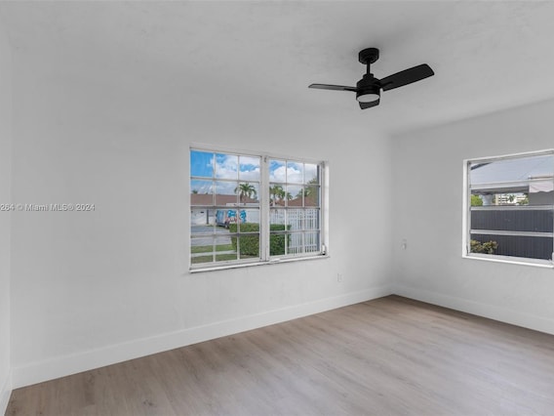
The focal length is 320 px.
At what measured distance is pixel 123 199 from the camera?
121 inches

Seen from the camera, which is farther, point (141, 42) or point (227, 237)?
point (227, 237)

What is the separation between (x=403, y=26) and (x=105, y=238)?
301 cm

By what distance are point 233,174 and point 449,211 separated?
3.17 m

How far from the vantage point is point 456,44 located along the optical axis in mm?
2502

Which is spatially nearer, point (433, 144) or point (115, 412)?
point (115, 412)

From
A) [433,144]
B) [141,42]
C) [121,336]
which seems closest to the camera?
[141,42]

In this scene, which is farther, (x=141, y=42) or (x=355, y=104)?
(x=355, y=104)

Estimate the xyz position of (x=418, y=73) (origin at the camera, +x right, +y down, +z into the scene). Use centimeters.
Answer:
(108, -102, 241)

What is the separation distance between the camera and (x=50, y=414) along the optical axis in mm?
2263

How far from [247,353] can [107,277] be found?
151 cm

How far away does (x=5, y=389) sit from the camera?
2353 millimetres

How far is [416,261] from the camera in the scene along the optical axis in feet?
16.6

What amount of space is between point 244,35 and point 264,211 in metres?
2.08

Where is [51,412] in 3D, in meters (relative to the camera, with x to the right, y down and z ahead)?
(-1.59, 1.44, 2.28)

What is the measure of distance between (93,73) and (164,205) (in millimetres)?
1338

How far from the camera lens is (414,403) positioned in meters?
2.33

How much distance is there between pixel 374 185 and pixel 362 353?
9.18ft

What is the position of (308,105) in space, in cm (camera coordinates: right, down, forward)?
(40, -127, 400)

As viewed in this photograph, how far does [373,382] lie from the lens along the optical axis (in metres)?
2.62

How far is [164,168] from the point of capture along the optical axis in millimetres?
3286

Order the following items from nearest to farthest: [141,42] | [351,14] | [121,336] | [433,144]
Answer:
1. [351,14]
2. [141,42]
3. [121,336]
4. [433,144]

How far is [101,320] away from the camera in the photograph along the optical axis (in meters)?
2.94
